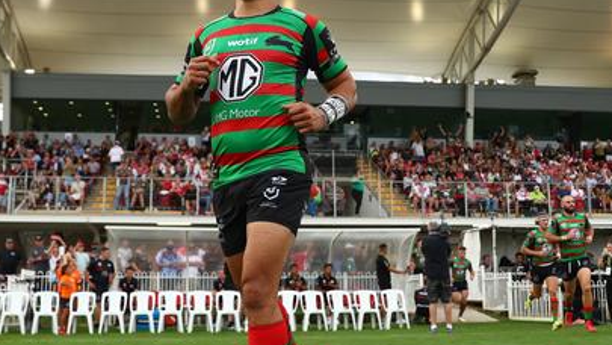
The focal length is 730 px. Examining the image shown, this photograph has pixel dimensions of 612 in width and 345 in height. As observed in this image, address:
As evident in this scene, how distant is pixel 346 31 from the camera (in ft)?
105

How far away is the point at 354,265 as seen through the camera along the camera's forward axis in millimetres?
18249

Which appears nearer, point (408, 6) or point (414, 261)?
point (414, 261)

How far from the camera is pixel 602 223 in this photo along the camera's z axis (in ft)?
73.8

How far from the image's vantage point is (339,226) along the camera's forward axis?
22.5m

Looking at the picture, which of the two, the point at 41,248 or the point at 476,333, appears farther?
the point at 41,248

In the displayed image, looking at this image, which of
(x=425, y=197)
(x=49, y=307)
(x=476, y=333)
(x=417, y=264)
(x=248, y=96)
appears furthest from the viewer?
(x=425, y=197)

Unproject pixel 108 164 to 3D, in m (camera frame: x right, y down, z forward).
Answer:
(-7.48, -0.31, 27.31)

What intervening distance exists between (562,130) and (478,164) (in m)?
7.54

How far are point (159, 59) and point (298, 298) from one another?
21.4 meters

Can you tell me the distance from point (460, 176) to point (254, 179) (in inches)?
928

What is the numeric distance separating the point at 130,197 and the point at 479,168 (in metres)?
13.6

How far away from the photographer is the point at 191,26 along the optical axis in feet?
103

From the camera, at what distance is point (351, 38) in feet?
107

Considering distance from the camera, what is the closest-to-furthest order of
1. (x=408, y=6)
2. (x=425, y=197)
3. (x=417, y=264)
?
1. (x=417, y=264)
2. (x=425, y=197)
3. (x=408, y=6)

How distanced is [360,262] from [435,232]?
212 inches

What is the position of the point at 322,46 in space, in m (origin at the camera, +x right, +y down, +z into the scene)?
(0.08, -0.58, 3.38)

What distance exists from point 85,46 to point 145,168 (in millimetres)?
10227

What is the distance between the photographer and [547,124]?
3416 cm

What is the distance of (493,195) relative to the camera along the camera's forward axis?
23.6 metres

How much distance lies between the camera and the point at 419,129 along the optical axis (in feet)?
110

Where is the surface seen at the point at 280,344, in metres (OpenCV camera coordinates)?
(-0.11, 0.73, 3.07)

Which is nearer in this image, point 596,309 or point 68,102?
point 596,309
